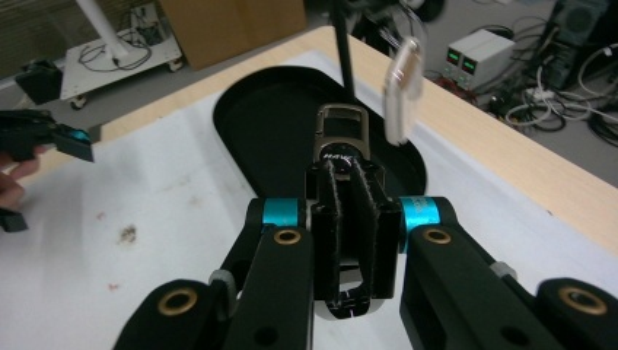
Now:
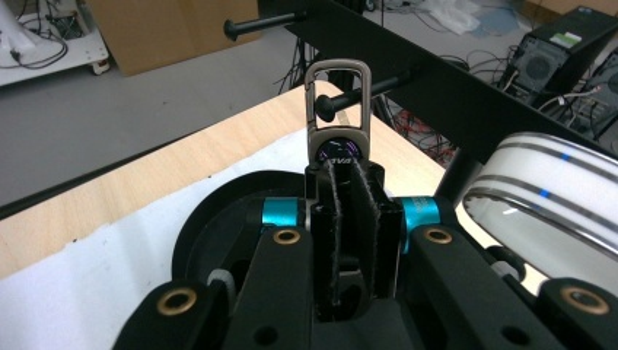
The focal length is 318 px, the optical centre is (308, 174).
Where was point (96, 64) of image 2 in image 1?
[172, 63]
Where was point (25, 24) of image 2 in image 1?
[122, 36]
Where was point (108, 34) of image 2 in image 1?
[181, 36]
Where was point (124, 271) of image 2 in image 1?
[188, 128]
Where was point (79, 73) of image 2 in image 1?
[160, 71]
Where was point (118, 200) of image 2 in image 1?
[186, 102]
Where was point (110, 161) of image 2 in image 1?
hidden
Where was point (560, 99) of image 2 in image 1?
[606, 51]
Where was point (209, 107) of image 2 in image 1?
hidden
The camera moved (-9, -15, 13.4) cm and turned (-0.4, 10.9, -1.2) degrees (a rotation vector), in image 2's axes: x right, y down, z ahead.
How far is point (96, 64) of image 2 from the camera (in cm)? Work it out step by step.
In image 1: (172, 63)
Lens distortion: small
Without the rotation = (172, 63) rotated by (0.4, -10.9, 1.2) degrees = (95, 44)
Parallax in y = 44 - 64 = -20 px
Pixels from centre = 44 - 174 = -130 px
Depth = (focal length * move down - pixels from centre * move ahead) / parallax = (318 * (-15) - (-130) * 13.4) / (-20) = (-4770 - (-1742)) / (-20) = -3028 / (-20) = 151.4 cm
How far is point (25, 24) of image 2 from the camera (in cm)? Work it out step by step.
In image 1: (122, 36)
Lens distortion: small
Without the rotation = (122, 36) rotated by (0.4, -10.9, 1.2) degrees = (32, 8)
Parallax in y = 8 - 24 = -16 px
Pixels from centre = 8 - 174 = -166 px
Depth = (focal length * move down - pixels from centre * move ahead) / parallax = (318 * (-15) - (-166) * 13.4) / (-16) = (-4770 - (-2224.4)) / (-16) = -2545.6 / (-16) = 159.1 cm
